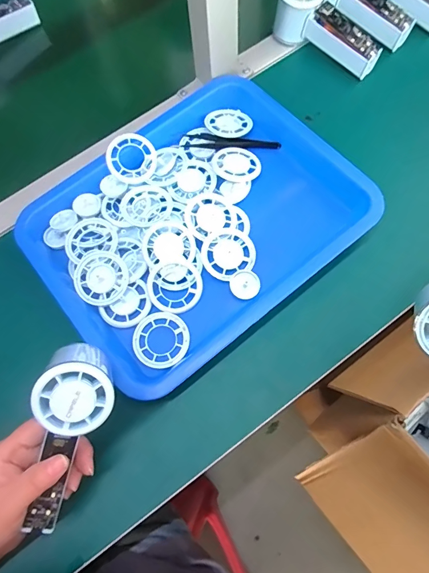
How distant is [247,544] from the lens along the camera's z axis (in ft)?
3.105

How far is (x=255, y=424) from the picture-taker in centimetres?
35.5

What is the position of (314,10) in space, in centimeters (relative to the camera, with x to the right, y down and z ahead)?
(12.2, -33.9, 48.1)

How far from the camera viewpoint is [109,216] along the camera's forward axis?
1.420 feet

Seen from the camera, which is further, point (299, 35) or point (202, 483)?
point (202, 483)

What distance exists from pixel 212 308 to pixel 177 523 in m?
0.312

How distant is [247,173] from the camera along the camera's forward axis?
0.439m

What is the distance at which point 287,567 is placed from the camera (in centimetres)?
90.6

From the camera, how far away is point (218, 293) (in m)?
0.398

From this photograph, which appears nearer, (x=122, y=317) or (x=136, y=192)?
(x=122, y=317)

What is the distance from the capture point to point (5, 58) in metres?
0.582

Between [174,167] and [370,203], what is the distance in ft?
0.724

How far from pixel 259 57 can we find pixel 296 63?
0.169 feet

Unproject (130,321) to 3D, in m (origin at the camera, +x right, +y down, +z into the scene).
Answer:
(-0.089, 0.037, 0.394)

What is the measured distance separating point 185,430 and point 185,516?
1.654ft

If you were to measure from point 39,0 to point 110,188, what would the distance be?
529 millimetres

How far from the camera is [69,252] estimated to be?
1.363 feet

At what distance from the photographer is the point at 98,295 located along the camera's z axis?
15.74 inches

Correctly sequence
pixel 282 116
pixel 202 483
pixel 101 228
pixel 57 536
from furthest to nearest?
pixel 202 483
pixel 282 116
pixel 101 228
pixel 57 536

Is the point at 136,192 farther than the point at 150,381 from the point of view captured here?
Yes

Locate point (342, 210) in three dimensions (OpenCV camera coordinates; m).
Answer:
(0.136, -0.081, 0.409)

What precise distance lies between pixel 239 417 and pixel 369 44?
466 mm

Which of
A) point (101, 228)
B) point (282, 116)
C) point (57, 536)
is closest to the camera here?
point (57, 536)
